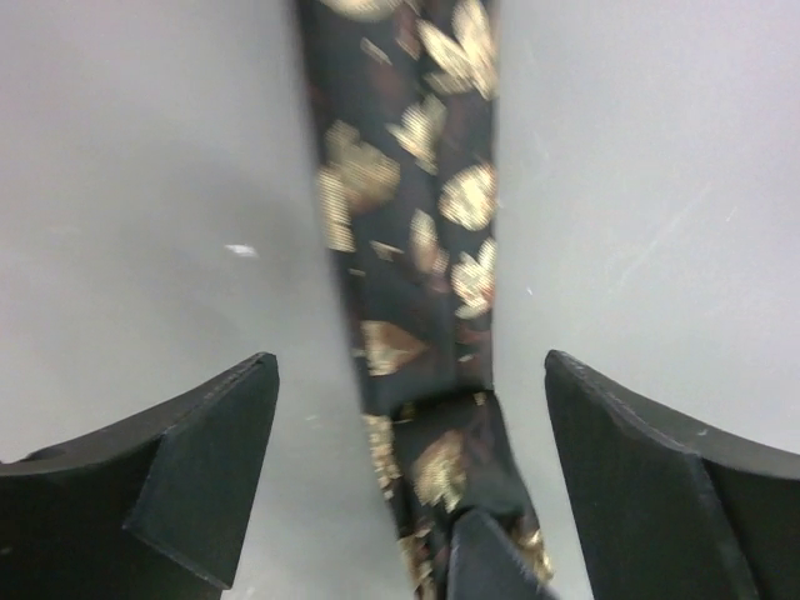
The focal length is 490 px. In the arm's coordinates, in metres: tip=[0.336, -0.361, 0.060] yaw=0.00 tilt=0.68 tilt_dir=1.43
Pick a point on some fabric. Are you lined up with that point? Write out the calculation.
Fabric: pixel (401, 71)
Spot straight below the gripper: (401, 337)
Gap right in the image ≈ 0.000 m
Gap up in the image ≈ 0.088 m
Image right, in the arm's axes = (cos(yaw), sin(yaw)) = (cos(0.00), sin(0.00)) = (1.000, 0.000)
Image up, in the arm's axes = (-sin(yaw), cos(yaw)) = (0.000, 1.000)
Move = gap right · image right + gap up · image up = 0.000 · (1.000, 0.000) + 0.088 · (0.000, 1.000) = (0.000, 0.088) m
Target = tip + move = (0.336, -0.361) + (0.000, 0.088) = (0.336, -0.273) m
Distance to move = √(0.000² + 0.088²) = 0.088 m
Lined up (within 0.02 m)? 0.088 ≥ 0.02, so no
